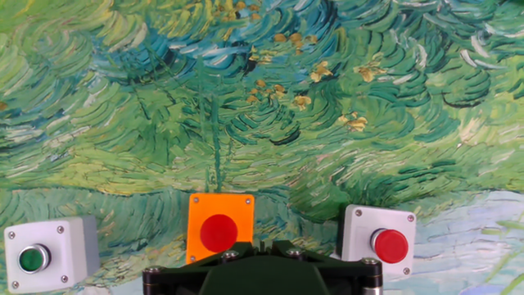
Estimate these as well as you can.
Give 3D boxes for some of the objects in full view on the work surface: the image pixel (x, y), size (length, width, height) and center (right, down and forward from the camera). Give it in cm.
- white box with red button: [386, 235], [7.7, 7.3, 9.5], [13.0, 10.6, 42.9] cm

